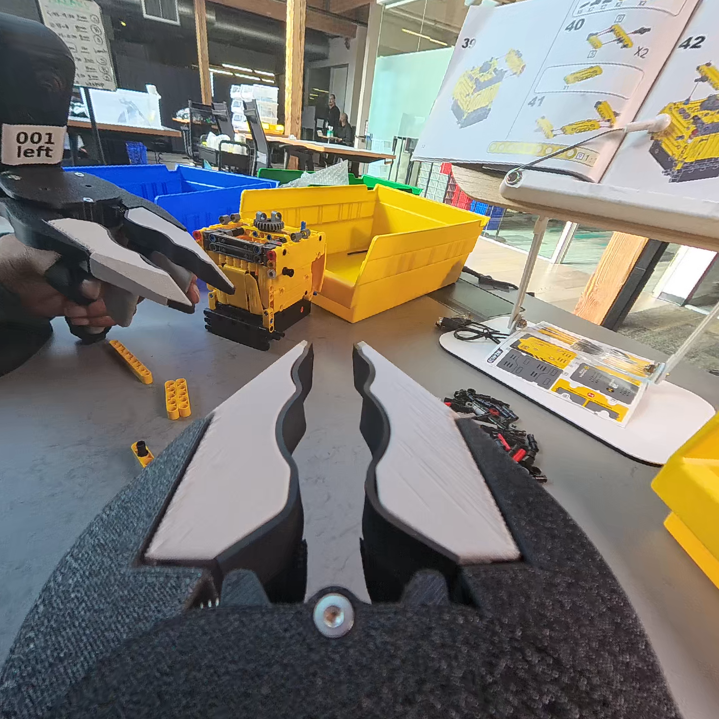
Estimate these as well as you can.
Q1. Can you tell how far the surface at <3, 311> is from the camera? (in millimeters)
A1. about 268 mm

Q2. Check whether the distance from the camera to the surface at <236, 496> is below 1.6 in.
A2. no

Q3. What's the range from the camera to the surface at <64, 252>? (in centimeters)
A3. about 21.3 cm

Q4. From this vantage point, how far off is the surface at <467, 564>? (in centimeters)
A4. about 6.2 cm

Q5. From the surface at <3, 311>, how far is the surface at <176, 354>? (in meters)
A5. about 0.127 m

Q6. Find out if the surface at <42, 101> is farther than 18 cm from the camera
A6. yes

